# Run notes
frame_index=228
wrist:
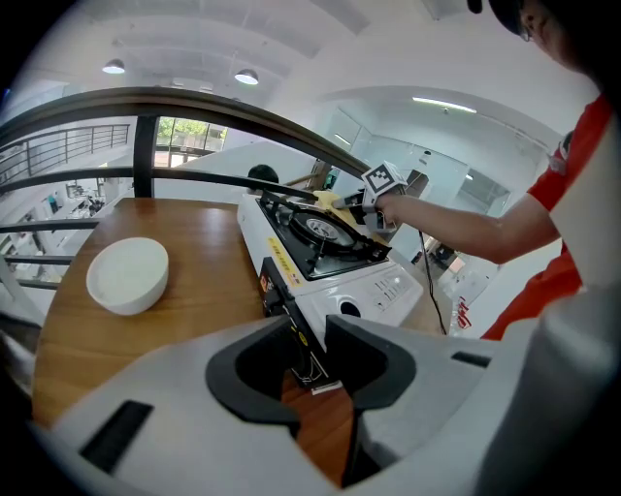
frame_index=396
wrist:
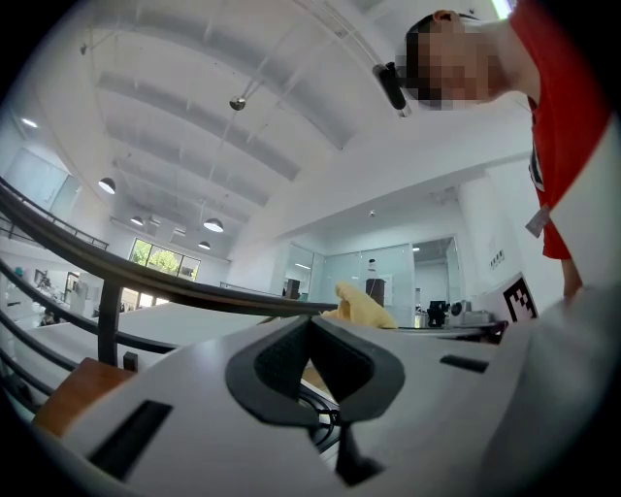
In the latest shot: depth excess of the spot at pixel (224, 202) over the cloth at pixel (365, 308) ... 4.372 meters.
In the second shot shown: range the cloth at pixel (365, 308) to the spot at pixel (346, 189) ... 2.223 meters.
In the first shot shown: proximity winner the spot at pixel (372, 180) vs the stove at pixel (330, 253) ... The stove at pixel (330, 253).
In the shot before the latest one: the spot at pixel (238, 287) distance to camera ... 0.191 meters.
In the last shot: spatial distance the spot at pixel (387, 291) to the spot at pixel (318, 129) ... 3.617 meters.
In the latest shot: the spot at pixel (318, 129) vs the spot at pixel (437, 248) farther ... The spot at pixel (437, 248).
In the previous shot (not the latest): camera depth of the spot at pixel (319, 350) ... 0.100 meters.
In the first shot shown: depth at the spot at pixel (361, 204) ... 0.355 meters.
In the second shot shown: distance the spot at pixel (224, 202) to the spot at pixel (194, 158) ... 1.744 meters.
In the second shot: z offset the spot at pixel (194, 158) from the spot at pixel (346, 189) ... 0.879 meters.
